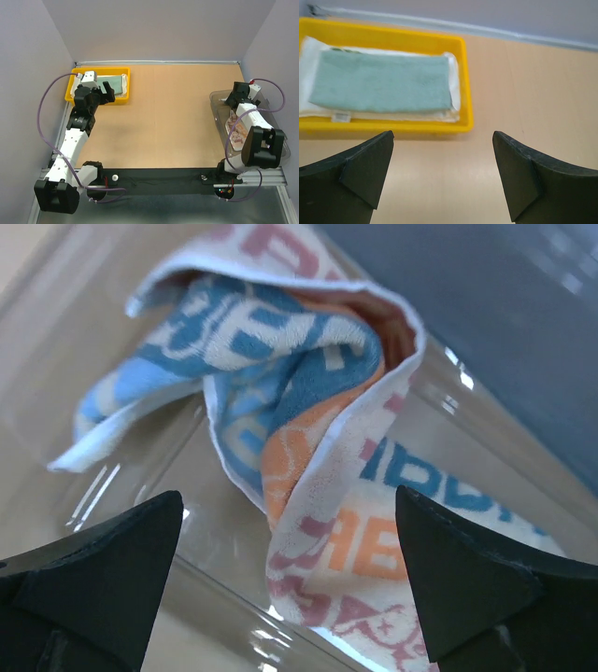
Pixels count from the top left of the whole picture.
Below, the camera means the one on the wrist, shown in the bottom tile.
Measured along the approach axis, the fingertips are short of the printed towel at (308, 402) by 5.5 cm.
